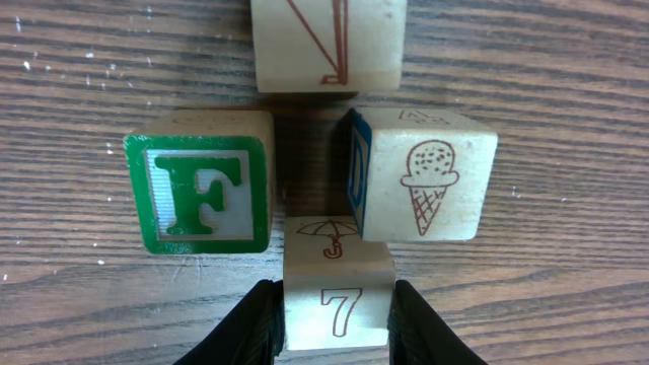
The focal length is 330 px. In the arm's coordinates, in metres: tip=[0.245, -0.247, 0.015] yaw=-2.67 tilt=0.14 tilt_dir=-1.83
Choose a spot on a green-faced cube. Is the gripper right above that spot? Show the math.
Green-faced cube: pixel (201, 153)
Where the gripper would land: (322, 300)
Error right in the picture ~ -0.027 m
Error up in the picture ~ 0.046 m
Picture right, in the arm's axes = (cos(yaw), sin(yaw)) = (cos(-2.67), sin(-2.67)) = (-0.891, -0.454)
Picture up, in the arm's axes = (-sin(yaw), cos(yaw)) = (0.454, -0.891)
Move = error right * picture right + error up * picture up = -0.027 * (-0.891, -0.454) + 0.046 * (0.454, -0.891) = (0.045, -0.029) m
Goal = tip + move = (0.245, -0.247) + (0.045, -0.029) = (0.290, -0.276) m
Distance to move = sqrt(0.045**2 + (-0.029)**2) = 0.054 m
Lined up (within 0.02 m)? 0.054 >= 0.02, so no
